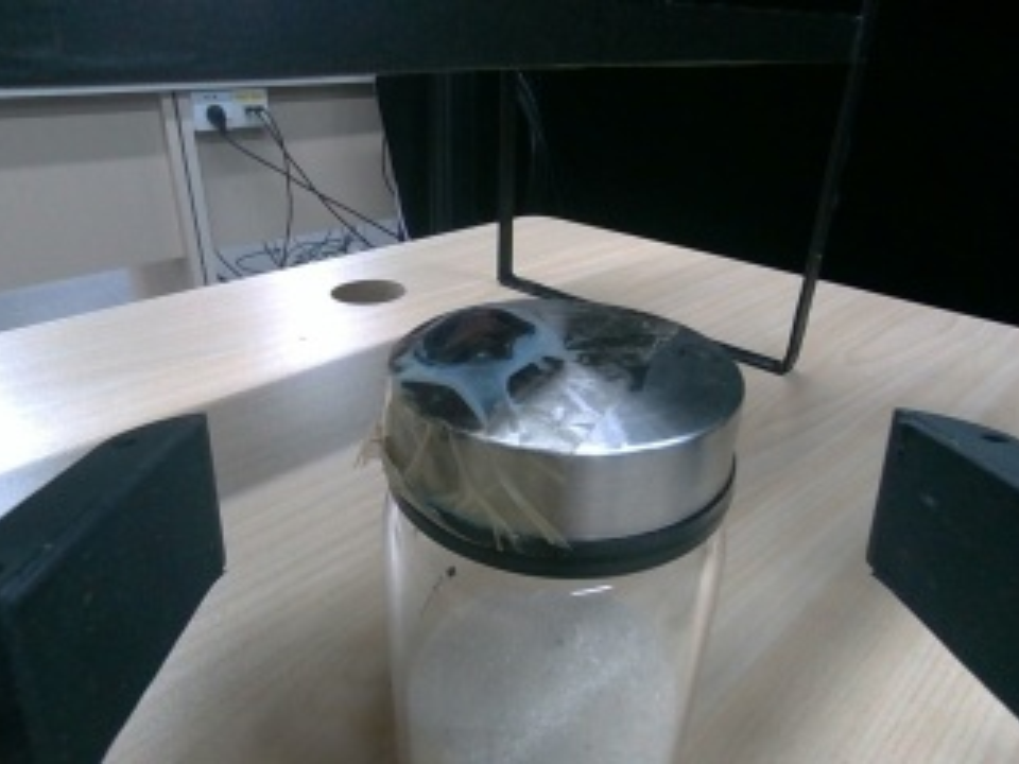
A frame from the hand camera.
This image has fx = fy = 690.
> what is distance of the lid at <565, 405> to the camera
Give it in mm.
~94 mm
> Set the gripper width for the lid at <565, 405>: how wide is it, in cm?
~4.9 cm
